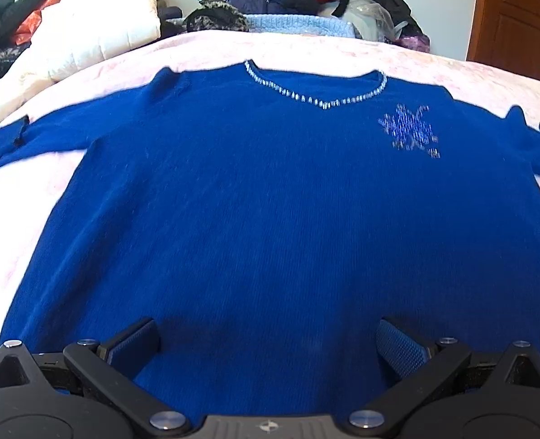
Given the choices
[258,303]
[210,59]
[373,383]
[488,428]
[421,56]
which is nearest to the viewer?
[488,428]

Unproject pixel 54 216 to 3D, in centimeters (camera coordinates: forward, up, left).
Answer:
(22.1, 0.4, 16.2)

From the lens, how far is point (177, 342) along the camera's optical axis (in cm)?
15.0

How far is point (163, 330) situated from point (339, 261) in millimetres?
103

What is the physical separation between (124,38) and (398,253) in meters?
0.640

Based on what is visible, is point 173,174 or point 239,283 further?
point 173,174

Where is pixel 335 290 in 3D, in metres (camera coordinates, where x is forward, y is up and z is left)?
(0.174, -0.037, -0.035)

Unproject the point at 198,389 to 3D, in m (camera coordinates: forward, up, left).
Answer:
(0.133, -0.074, 0.031)

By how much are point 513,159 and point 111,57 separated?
68.6 cm

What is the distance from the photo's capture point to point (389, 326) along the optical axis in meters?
0.122

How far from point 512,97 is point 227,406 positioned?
25.82 inches

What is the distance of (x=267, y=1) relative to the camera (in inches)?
53.81

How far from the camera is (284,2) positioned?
136.4 cm

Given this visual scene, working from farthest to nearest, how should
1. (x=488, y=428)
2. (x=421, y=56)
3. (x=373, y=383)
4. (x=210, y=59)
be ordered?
(x=421, y=56) → (x=210, y=59) → (x=373, y=383) → (x=488, y=428)

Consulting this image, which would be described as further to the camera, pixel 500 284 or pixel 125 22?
pixel 125 22

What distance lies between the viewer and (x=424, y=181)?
0.825 ft

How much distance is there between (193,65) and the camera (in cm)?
48.7

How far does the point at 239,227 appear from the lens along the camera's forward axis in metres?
0.212

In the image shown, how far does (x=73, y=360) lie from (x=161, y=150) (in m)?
0.232

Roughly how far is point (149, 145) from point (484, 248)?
0.933 feet

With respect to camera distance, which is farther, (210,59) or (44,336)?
(210,59)

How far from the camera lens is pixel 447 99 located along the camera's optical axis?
14.96 inches

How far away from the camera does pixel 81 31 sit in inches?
20.93
